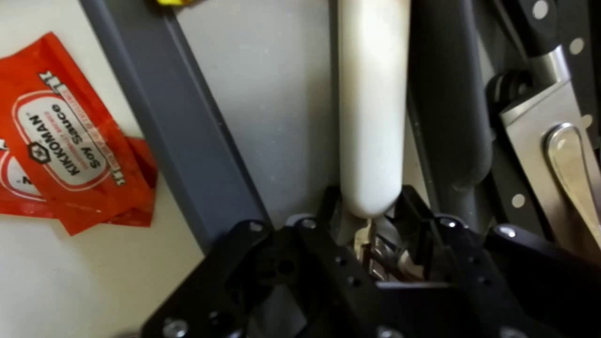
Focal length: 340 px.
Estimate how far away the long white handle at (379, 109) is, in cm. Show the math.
Physical size: about 2.7 cm
Edge pixels: (340, 109), (405, 109)
Size in the image = 405 - 340 = 65 px
Depth = focal length * physical size / size in the image = 340 * 2.7 / 65 = 14.1 cm
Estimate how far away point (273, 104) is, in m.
0.155
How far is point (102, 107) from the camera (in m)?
0.145
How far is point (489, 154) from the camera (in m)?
0.145
